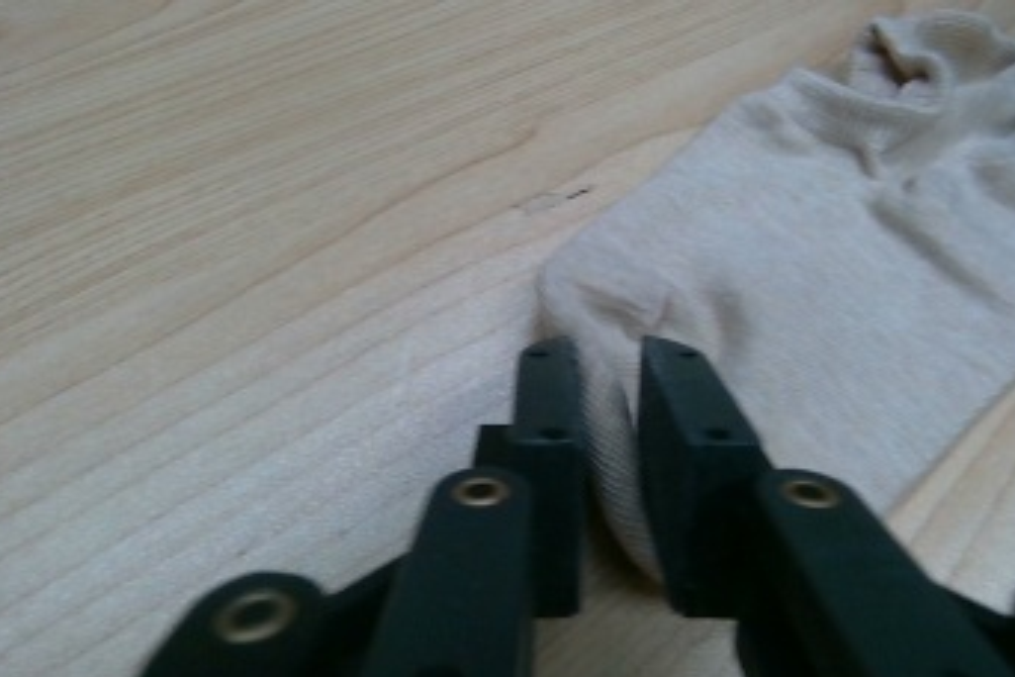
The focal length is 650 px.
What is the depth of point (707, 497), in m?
0.074
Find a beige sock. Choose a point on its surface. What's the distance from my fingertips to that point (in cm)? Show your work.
Where the fingertips would meet: at (598, 399), depth ≈ 11.4 cm
Beige sock: at (859, 244), depth ≈ 13.0 cm
Ahead = object depth - fingertip depth = 13.0 - 11.4 = 1.6 cm
Right of the fingertips ≈ 5.4 cm
Down from the fingertips ≈ -3.0 cm
Straight-line distance = sqrt(ahead^2 + right^2 + down^2) = sqrt(1.6^2 + 5.4^2 + (-3.0)^2) = 6.4 cm
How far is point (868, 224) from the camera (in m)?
0.135
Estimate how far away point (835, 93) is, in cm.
15.7
